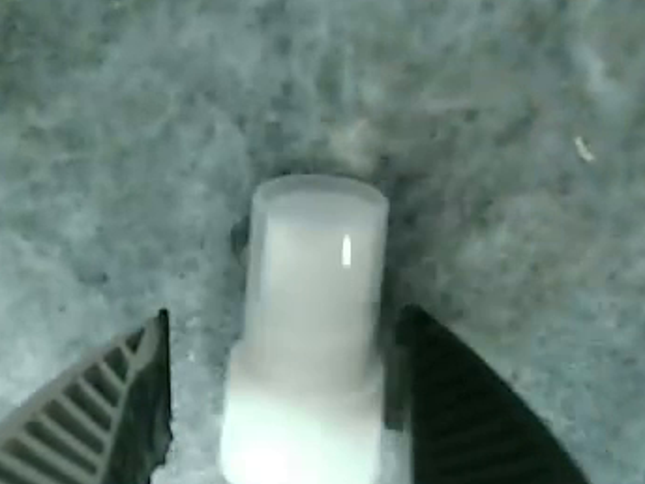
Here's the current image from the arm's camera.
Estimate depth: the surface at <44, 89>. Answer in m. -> 0.115 meters
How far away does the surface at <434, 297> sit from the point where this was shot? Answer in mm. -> 128 millimeters
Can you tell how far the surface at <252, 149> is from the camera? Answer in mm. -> 119 millimeters
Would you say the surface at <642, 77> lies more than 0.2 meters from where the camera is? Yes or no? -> No
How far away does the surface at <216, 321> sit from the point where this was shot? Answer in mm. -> 129 millimeters
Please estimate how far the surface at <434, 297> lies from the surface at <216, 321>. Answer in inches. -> 1.3 inches
